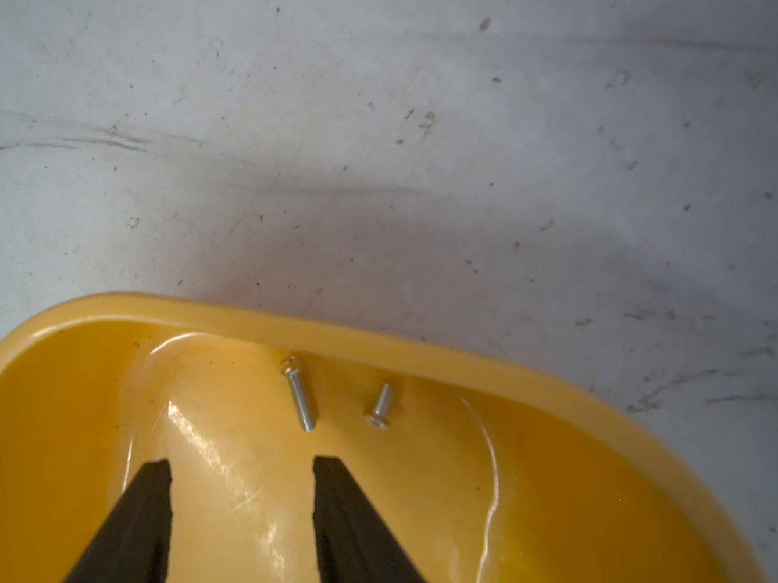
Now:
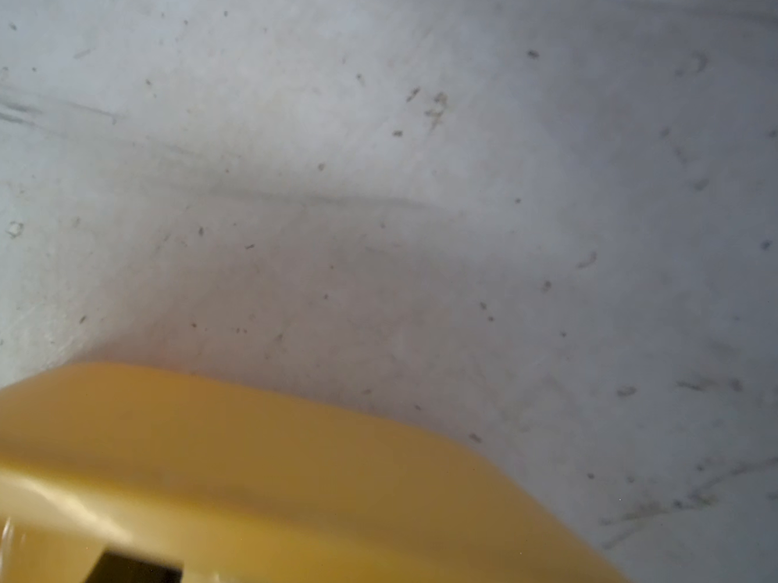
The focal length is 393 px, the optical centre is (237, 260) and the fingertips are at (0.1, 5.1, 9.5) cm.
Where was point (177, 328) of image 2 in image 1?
[246, 287]
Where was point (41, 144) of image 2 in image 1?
[150, 163]
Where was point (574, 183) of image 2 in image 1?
[533, 169]
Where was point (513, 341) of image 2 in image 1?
[493, 287]
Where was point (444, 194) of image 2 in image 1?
[435, 183]
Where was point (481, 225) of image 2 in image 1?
[464, 203]
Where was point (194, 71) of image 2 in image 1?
[254, 108]
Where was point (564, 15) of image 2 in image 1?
[519, 50]
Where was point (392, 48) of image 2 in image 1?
[393, 83]
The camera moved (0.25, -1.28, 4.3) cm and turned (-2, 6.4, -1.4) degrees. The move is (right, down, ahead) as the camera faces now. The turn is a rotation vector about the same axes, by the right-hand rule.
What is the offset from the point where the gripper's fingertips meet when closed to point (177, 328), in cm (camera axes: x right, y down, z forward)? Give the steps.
In image 1: (246, 287)
Lens distortion: small
Corrected for the turn = (246, 287) rotated by (2, -6.4, 1.4) degrees = (202, 273)
Shift in y = 273 - 328 = -55 px
Pixels from centre = 273 - 260 = 13 px
Depth = (focal length * move down - pixels from centre * move ahead) / shift = (393 * (-1.28) - 13 * 4.3) / (-55) = (-503.04 - 55.9) / (-55) = -558.94 / (-55) = 10.2 cm
Right of the camera = (x - centre x) * depth / focal length = (177 - 237) * 10.2 / 393 = -1.6 cm
Down from the camera = (y - centre y) * depth / focal length = (328 - 260) * 10.2 / 393 = 1.8 cm
Offset = (right, down, depth) - fingertips = (-1.6, 1.8, 10.2) - (0.1, 5.1, 9.5) = (-1.7, -3.3, 0.7) cm
Between the fingers? no
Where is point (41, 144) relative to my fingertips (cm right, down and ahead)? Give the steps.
In image 1: (150, 163)
Lens distortion: small
Corrected for the turn = (150, 163) rotated by (2, -6.4, 1.4) degrees = (104, 142)
Shift in x = 104 - 41 = 63 px
Pixels from centre = 104 - 237 = -133 px
Depth = (focal length * move right - pixels from centre * move ahead) / shift = (393 * 0.25 - (-133) * 4.3) / 63 = (98.25 - (-571.9)) / 63 = 670.15 / 63 = 10.6 cm
Right of the camera ~ -5.3 cm
Down from the camera ~ -2.9 cm
Offset = (right, down, depth) - fingertips = (-5.3, -2.9, 10.6) - (0.1, 5.1, 9.5) = (-5.4, -8.0, 1.1) cm
Between the fingers? no
